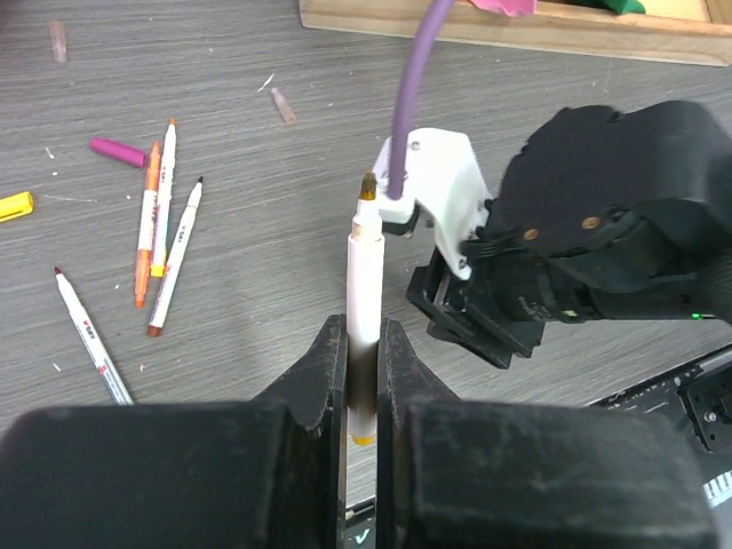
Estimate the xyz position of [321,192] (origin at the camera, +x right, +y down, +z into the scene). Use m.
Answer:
(-0.040, -0.075, 0.401)

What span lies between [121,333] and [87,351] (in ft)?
0.085

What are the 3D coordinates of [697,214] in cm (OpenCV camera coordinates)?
(10.0, -1.9, 13.4)

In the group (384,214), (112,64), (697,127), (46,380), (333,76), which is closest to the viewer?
(697,127)

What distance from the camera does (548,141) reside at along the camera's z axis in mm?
168

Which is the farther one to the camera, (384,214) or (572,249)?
(384,214)

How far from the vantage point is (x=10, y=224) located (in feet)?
1.082

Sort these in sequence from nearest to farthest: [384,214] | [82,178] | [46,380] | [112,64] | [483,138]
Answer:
[384,214]
[46,380]
[82,178]
[112,64]
[483,138]

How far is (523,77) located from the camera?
492 millimetres

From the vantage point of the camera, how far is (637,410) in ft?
1.462

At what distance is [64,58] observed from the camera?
1.192 ft

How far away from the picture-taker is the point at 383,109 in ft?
1.431

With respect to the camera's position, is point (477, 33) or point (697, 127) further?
point (477, 33)

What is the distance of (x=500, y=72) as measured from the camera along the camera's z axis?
48.5 cm

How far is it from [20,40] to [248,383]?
331mm

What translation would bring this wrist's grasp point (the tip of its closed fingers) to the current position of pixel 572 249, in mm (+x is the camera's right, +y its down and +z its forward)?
(71, -26, 0)

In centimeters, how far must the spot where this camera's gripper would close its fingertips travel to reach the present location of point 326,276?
24.1

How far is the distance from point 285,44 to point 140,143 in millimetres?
165

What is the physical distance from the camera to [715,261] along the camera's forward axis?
0.517 feet

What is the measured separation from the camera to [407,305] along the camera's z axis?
0.402 metres

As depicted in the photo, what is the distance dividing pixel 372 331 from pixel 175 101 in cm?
35.1

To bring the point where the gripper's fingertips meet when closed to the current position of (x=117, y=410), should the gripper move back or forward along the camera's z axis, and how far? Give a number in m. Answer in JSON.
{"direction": "back", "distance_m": 0.114}

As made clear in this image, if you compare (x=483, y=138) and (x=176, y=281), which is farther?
(x=483, y=138)

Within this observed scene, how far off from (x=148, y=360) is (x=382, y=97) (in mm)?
316

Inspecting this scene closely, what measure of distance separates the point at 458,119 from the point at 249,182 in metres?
0.222

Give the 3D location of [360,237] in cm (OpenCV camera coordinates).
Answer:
(-0.1, -0.9, 10.7)

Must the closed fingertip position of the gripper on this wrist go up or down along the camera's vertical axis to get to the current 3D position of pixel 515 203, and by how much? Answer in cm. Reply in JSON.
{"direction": "up", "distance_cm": 4.5}
